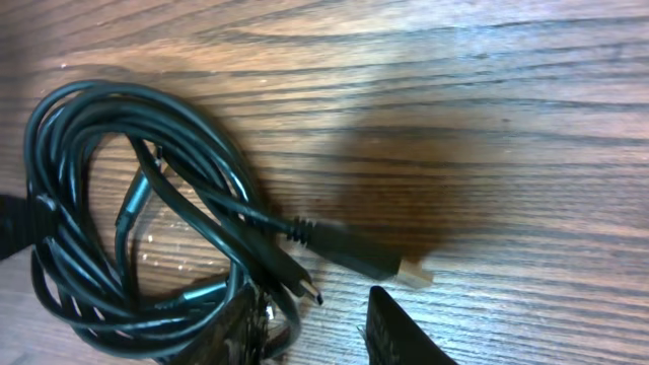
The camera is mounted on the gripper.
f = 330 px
Which direction and how far sideways to align the fingertips with the larger plug at (366, 261), in cm? Answer: With respect to the gripper tips, the lateral displacement of the larger plug at (366, 261) is 1.6 cm right.
How much distance separates the camera from the larger plug at (366, 261), in cm? Answer: Looking through the camera, the larger plug at (366, 261) is about 11.5 cm away.
